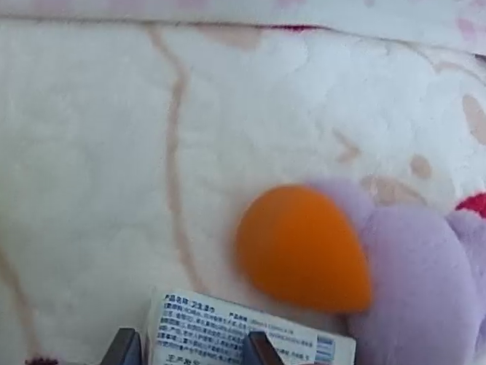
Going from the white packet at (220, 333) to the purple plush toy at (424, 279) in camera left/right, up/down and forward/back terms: 77 millimetres to the right, 10 millimetres up and 37 millimetres forward.
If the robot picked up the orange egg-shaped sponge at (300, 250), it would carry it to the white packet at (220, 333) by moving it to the left in the frame.
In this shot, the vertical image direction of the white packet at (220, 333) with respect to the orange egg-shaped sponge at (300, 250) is down.
